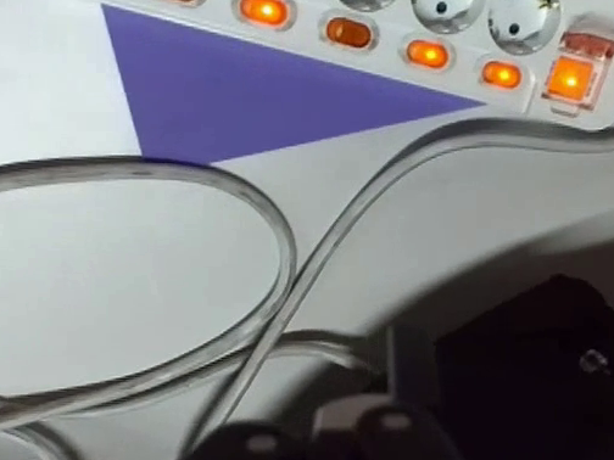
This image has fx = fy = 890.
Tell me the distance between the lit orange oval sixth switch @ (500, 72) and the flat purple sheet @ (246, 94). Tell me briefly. Close to 13.2 cm.
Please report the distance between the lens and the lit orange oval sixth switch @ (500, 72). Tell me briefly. Estimated at 45.6 cm.
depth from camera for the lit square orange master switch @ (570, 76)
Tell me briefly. The depth is 46.4 cm.
